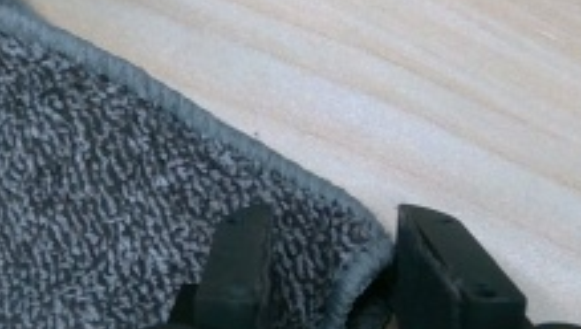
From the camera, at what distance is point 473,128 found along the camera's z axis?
12.6 centimetres

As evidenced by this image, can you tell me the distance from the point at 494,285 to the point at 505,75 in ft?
0.244

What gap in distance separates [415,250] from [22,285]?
0.209 feet

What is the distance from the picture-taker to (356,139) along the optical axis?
0.415 ft

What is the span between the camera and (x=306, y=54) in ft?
0.446

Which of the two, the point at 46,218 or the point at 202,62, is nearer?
the point at 46,218

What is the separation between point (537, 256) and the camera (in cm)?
11.4

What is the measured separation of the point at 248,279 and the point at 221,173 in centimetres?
3.2

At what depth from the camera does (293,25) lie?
140 millimetres

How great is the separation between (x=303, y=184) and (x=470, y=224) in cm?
4.1

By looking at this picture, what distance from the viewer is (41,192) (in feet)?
0.325

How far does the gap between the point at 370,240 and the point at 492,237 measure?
36 mm

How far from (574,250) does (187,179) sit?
7.7 centimetres

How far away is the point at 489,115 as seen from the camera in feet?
0.419

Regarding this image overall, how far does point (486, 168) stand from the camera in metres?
0.123

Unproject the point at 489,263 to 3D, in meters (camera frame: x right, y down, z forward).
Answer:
(0.026, 0.013, 0.075)

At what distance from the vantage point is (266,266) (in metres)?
0.078

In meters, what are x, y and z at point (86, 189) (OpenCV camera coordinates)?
(-0.035, 0.004, 0.099)

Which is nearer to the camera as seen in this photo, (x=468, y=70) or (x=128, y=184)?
(x=128, y=184)

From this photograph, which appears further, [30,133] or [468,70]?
[468,70]

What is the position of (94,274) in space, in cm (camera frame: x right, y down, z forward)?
(-3.2, 1.8, 9.4)
